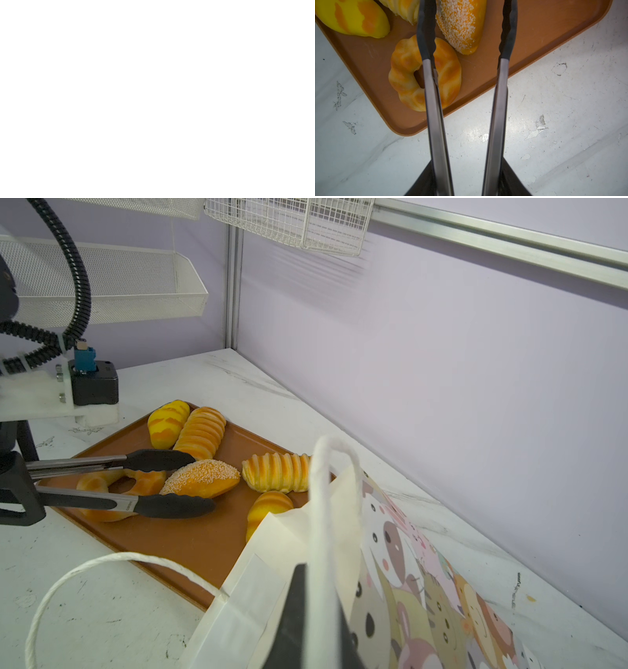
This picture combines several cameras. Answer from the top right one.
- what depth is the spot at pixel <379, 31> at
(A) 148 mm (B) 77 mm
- A
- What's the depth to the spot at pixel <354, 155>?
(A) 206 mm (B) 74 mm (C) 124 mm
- A
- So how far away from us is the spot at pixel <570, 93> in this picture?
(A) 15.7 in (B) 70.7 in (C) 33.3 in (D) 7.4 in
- D
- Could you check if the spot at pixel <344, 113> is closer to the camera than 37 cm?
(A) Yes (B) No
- A
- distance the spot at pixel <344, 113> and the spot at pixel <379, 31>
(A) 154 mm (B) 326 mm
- A
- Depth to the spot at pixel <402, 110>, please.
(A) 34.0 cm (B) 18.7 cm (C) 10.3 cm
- B
